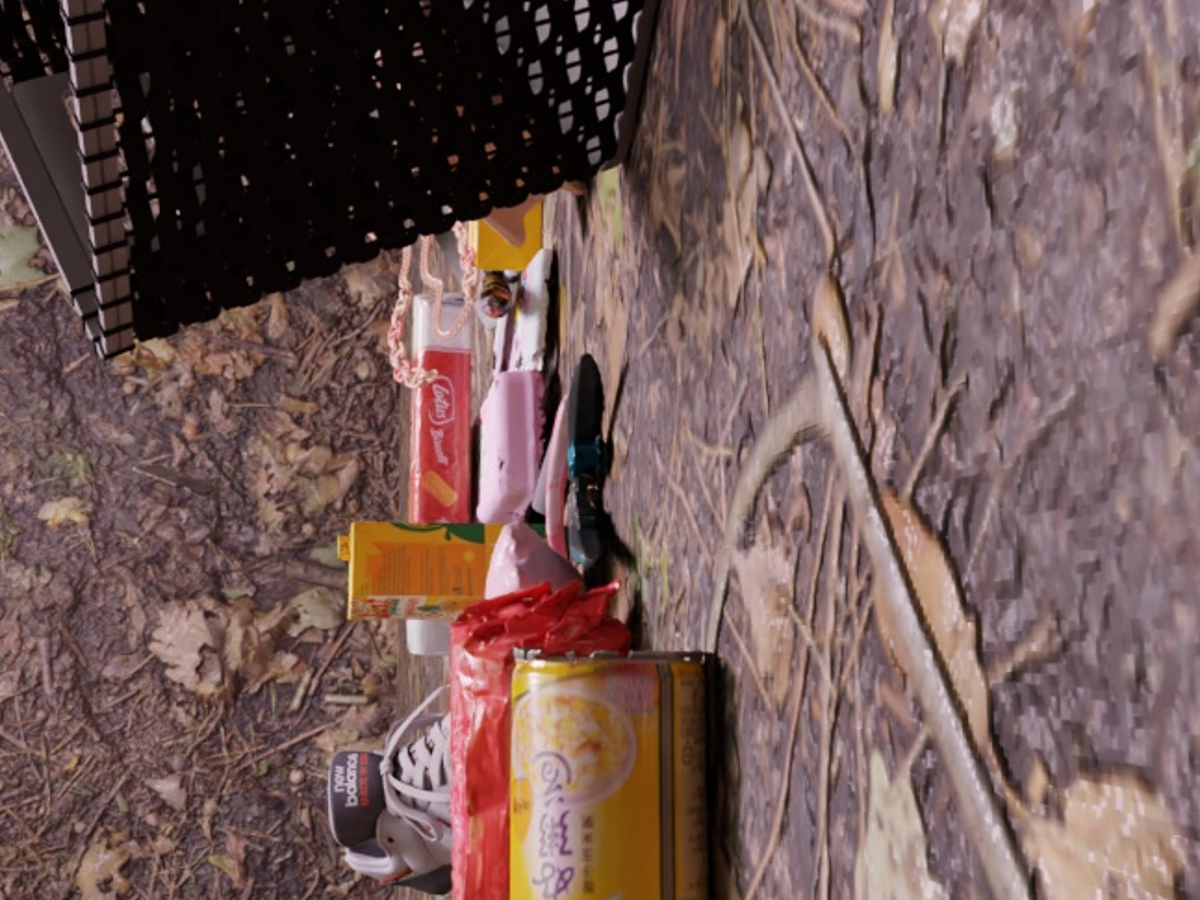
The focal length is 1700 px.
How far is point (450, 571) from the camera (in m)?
0.908
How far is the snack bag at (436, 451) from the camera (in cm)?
107.3
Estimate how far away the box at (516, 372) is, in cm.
105.2
